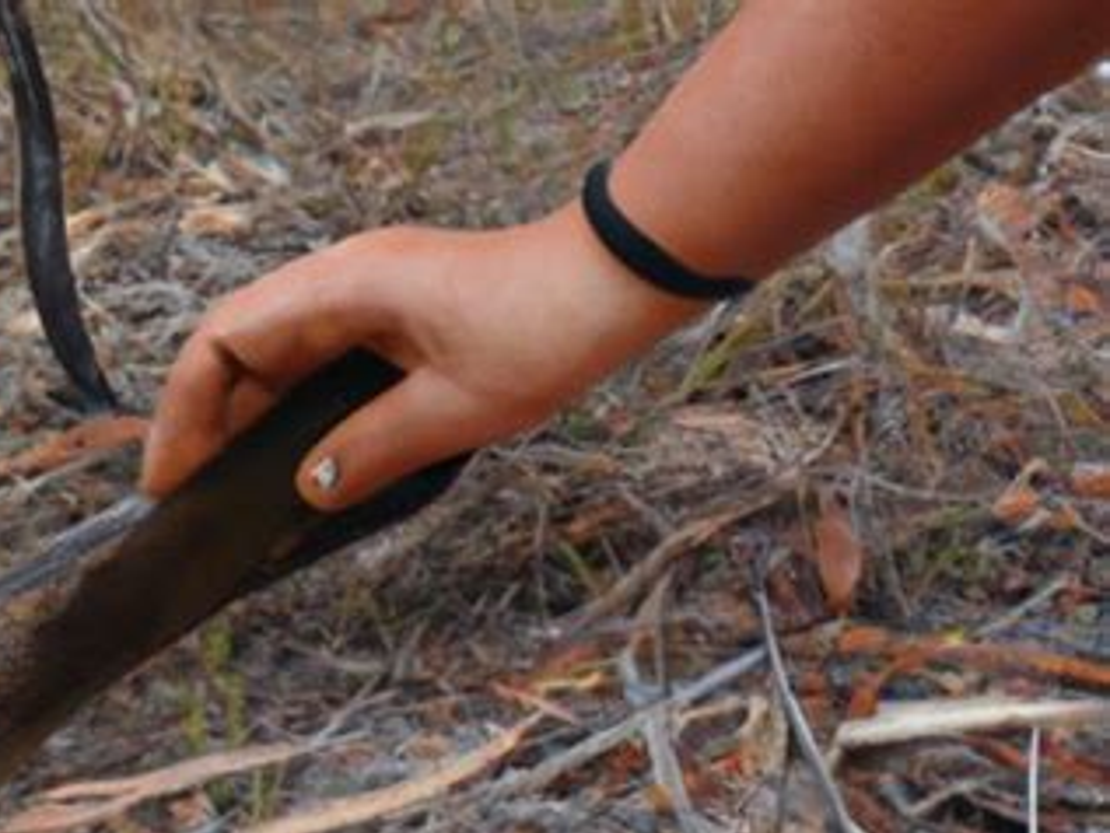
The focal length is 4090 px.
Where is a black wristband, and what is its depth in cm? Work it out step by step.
Location: (649, 250)
Edge pixels: (583, 194), (733, 299)
Size in the image = √((733 − 583)² + (299 − 194)²) = 183 px
Physical size ≈ 5.5 cm
Depth = focal length × physical size / size in the image = 4090 × 5.5 / 183 = 122.9 cm
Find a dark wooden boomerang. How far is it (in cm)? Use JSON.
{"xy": [82, 635], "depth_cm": 138.2}
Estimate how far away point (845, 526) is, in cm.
156.7
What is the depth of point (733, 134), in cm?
117.0
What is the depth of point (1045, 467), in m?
1.603
